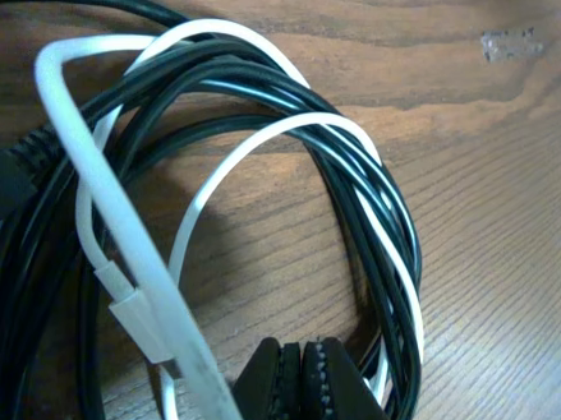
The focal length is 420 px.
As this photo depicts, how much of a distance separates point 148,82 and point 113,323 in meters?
0.06

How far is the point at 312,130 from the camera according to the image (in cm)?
12.8

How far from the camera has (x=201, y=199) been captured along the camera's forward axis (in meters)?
0.10

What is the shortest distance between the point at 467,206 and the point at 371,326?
3.34 inches

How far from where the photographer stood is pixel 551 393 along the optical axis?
0.774ft

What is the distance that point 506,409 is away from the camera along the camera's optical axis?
205mm

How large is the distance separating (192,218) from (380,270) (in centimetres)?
6.6

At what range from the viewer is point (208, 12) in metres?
0.12

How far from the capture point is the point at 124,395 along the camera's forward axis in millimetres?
100

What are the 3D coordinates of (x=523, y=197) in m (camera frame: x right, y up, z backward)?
(0.140, 0.007, -0.231)

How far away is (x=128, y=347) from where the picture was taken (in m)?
0.10

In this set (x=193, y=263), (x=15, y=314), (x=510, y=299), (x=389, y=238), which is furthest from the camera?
(x=510, y=299)

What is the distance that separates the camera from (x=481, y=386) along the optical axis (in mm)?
192

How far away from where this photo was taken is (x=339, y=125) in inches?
5.02

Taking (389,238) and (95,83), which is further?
(389,238)

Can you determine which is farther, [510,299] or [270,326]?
[510,299]

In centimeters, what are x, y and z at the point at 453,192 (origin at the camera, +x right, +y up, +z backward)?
(8.0, 0.8, -18.9)

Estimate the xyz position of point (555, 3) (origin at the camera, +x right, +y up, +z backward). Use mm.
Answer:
(196, 148, -284)

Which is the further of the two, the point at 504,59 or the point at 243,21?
the point at 504,59

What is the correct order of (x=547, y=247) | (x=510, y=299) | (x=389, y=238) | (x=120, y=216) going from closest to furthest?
(x=120, y=216), (x=389, y=238), (x=510, y=299), (x=547, y=247)

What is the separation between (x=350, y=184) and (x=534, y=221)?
16.3 cm

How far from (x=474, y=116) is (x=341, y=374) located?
0.18 m

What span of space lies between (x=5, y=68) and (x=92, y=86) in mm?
17
